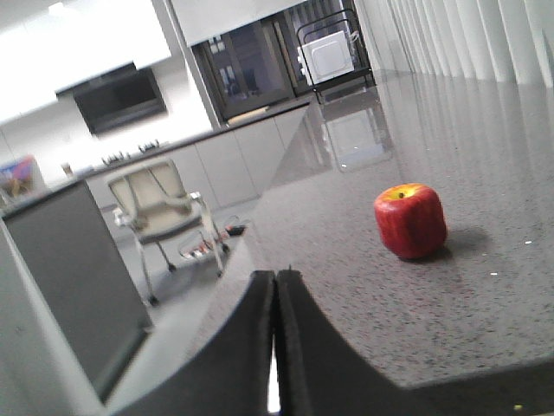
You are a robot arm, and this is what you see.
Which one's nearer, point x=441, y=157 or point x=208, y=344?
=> point x=208, y=344
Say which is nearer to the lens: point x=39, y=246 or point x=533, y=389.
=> Point x=533, y=389, I think.
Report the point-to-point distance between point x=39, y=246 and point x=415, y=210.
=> Roughly 188.5 cm.
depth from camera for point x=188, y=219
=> Maybe 278.9 cm.
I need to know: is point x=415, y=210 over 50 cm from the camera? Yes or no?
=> no
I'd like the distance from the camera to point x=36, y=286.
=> 179.6 cm, roughly.
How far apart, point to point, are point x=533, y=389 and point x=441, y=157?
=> About 52.1 cm, straight-line.
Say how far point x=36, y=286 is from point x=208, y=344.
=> About 200.4 cm apart.
